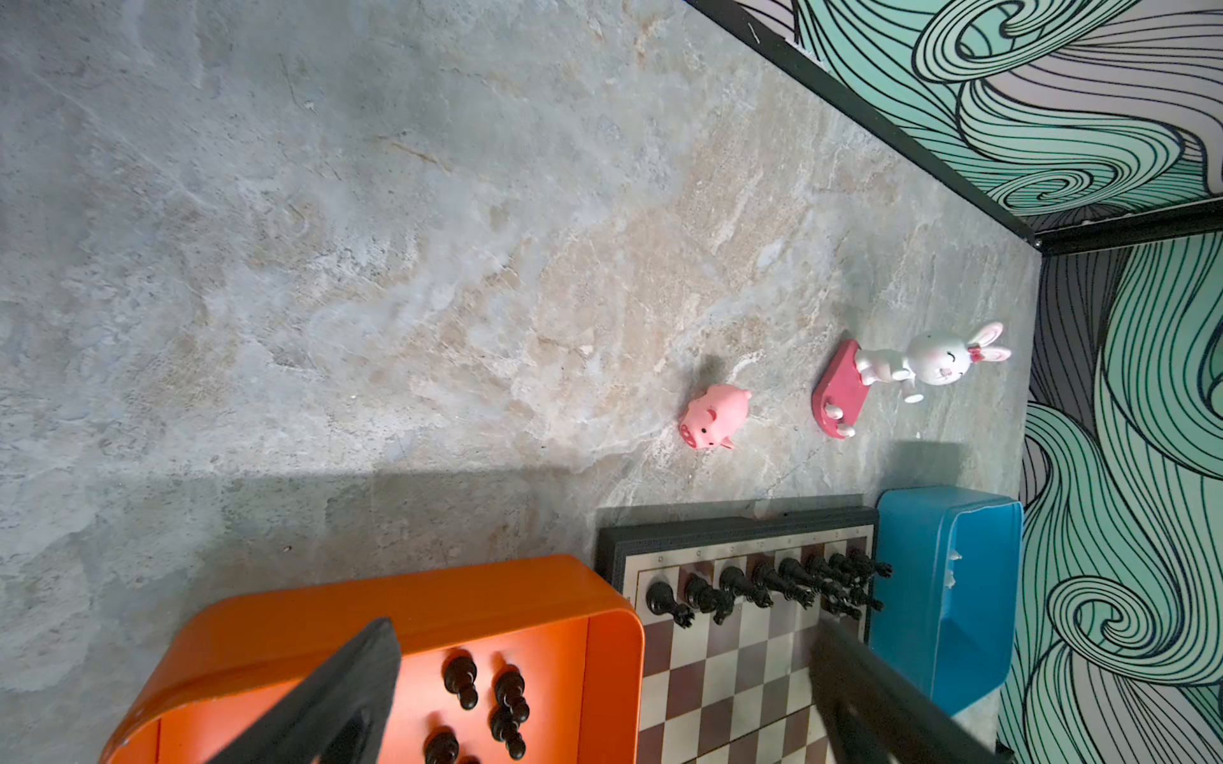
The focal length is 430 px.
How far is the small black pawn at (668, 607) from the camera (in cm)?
23.1
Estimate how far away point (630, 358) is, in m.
0.262
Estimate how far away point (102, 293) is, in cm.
14.9
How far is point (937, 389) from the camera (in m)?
0.469
